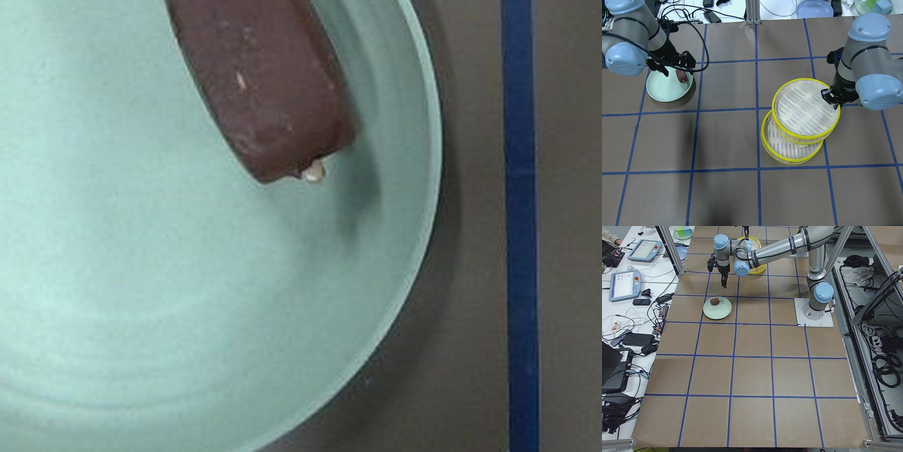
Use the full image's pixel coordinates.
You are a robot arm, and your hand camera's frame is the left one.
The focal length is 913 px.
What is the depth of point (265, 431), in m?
0.27
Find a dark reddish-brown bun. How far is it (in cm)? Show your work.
Pixel: (261, 61)
Endpoints: (203, 98), (328, 36)
Size in pixels = √((328 − 203)² + (98 − 36)²) = 140 px
Actual size ≈ 3.7 cm
Distance from the camera = focal length × actual size ÷ size in pixels = 913 × 3.7 ÷ 140 = 24.1 cm
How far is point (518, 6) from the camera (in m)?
0.29
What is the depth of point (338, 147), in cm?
25.3
